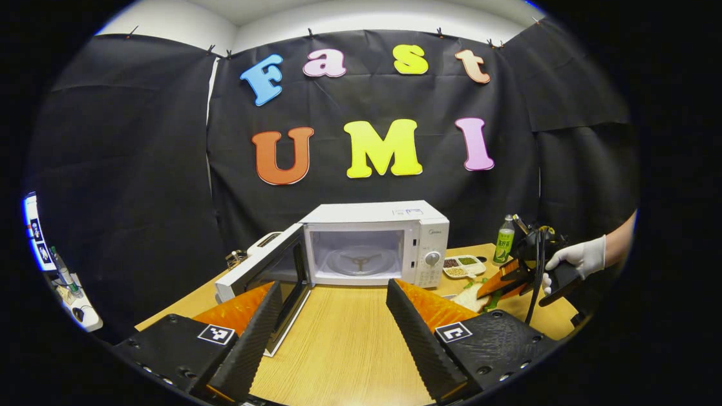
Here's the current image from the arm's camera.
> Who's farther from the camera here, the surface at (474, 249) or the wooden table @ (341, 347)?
surface at (474, 249)
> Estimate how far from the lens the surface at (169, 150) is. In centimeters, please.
58.4
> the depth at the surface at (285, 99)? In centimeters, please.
82.5
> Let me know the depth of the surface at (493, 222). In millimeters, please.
899
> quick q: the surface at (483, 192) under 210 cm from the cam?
Yes.
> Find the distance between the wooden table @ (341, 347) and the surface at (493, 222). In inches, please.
37.0
